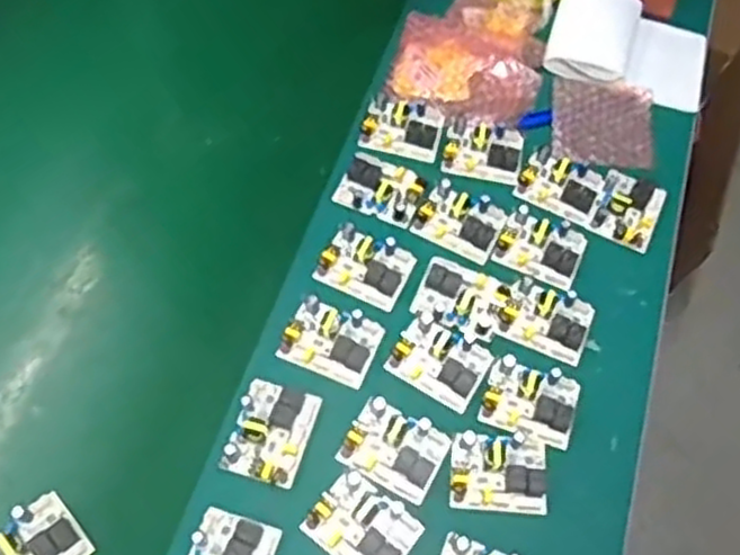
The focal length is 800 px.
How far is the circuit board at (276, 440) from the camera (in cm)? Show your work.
Edges: (287, 386), (253, 480)
Actual size ≈ 8.4 cm
Apparent size = sqrt((287 - 253)^2 + (480 - 386)^2) = 100 px
Distance from the camera = focal length * actual size / apparent size = 800 * 8.4 / 100 = 67.2 cm
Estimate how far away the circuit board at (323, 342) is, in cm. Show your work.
Edges: (288, 321), (374, 357)
Actual size ≈ 8.3 cm
Apparent size = sqrt((374 - 288)^2 + (357 - 321)^2) = 93 px
Distance from the camera = focal length * actual size / apparent size = 800 * 8.3 / 93 = 71.4 cm
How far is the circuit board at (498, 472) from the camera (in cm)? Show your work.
Edges: (449, 472), (547, 472)
Actual size ≈ 8.2 cm
Apparent size = 547 - 449 = 98 px
Distance from the camera = focal length * actual size / apparent size = 800 * 8.2 / 98 = 66.9 cm
